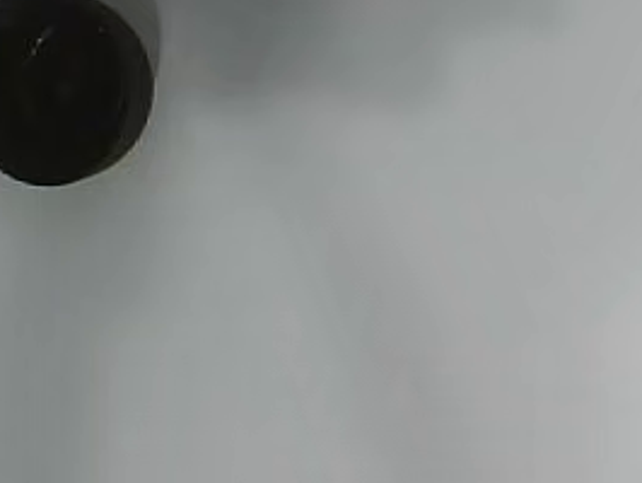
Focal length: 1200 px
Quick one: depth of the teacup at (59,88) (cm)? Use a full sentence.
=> The scene depth at the teacup at (59,88) is 32.2 cm.
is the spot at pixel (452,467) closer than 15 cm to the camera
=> no
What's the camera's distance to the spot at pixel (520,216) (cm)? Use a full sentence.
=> The depth of the spot at pixel (520,216) is 31.1 cm.
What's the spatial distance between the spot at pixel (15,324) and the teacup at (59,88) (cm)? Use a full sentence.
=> The direct distance between the spot at pixel (15,324) and the teacup at (59,88) works out to 7.4 cm.
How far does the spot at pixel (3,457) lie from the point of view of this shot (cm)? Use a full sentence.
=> The depth of the spot at pixel (3,457) is 35.7 cm.
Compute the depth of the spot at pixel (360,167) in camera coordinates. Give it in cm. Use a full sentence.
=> The camera is separated from the spot at pixel (360,167) by 31.9 cm.
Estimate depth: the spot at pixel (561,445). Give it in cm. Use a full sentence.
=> From where the picture was taken, the spot at pixel (561,445) is about 31.6 cm away.
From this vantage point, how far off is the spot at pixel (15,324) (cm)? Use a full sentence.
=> The camera is separated from the spot at pixel (15,324) by 35.0 cm.
